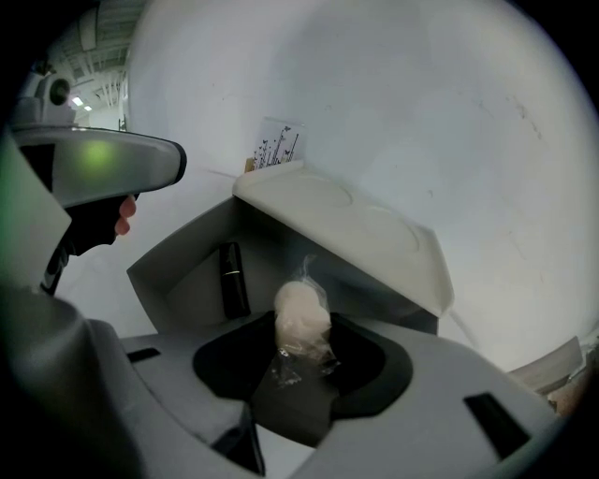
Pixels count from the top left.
From the black lipstick @ x=232, y=278 to the point at x=309, y=115 it is 253 millimeters.
The open box @ x=178, y=280 and the point at x=274, y=203 sit about 132 millimeters from each other.
The camera depth at the black lipstick @ x=232, y=278 is 124 millimeters.
The camera sees the open box @ x=178, y=280 at a depth of 119 millimeters.
Measured from the camera, the point at x=197, y=310 is 109 millimeters away.
Measured in 3D, the distance from the point at x=244, y=161 to the point at x=197, y=310 is 315 millimeters.
The distance between the lens and the point at x=274, y=203 is 139 millimeters.
